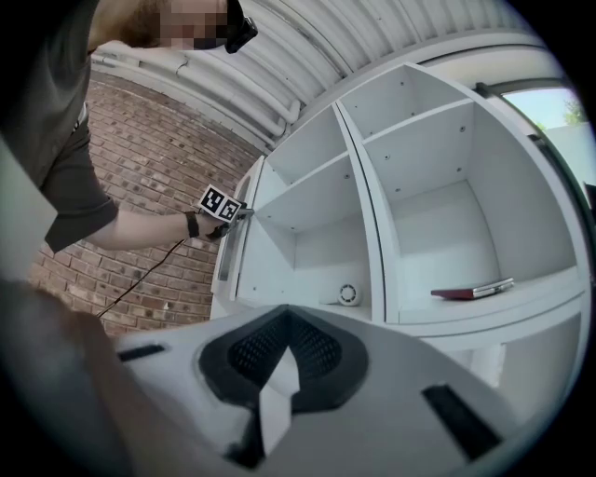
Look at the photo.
Say which is nearer to the lens: point [386, 253] or point [202, 320]. Answer: Point [386, 253].
What distance separates point [373, 282] from point [382, 209]? Answer: 10.4 cm.
How far from point [184, 257] is point [279, 177]? Answer: 65.5 cm.
Work out how far point [184, 257] is from the camera's viewpoint. Answer: 63.6 cm.
Of the two, point [373, 282] and point [279, 177], which one is farther back? Answer: Point [279, 177].
